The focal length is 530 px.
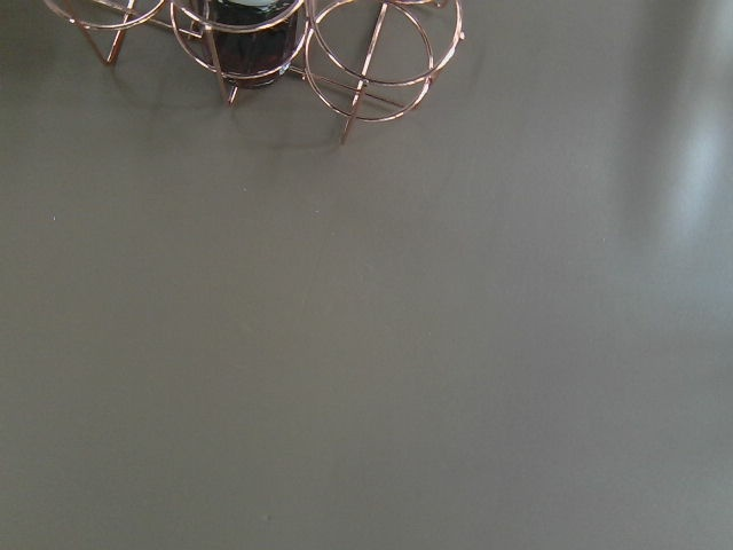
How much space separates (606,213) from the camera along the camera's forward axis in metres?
0.45

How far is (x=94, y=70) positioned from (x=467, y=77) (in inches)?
11.05

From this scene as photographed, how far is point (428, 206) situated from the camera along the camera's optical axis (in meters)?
0.42

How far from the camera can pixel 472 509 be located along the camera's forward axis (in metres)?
0.42

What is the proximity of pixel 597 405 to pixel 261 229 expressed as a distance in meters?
0.31

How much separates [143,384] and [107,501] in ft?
0.28

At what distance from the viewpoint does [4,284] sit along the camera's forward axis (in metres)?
0.36

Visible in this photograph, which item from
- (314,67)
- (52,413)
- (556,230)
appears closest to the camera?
(52,413)

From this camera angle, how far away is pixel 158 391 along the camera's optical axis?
381mm

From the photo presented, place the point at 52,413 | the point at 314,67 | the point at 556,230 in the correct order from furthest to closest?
the point at 556,230, the point at 314,67, the point at 52,413

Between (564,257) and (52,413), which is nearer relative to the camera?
(52,413)

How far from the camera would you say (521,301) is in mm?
436

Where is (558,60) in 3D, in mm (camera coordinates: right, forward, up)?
(160, 446, 183)

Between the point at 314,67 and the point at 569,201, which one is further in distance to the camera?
the point at 569,201

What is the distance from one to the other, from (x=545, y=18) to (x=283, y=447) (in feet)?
1.33

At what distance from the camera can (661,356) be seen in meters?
0.46

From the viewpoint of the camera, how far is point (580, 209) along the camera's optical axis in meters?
0.45

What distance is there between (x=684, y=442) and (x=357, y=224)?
0.34m

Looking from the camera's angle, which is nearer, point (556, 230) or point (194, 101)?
point (194, 101)

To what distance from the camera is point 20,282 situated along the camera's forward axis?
366mm

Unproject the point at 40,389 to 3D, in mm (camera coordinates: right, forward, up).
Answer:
(-225, 366, -77)

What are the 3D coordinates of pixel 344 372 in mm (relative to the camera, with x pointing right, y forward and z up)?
(-18, 407, -72)
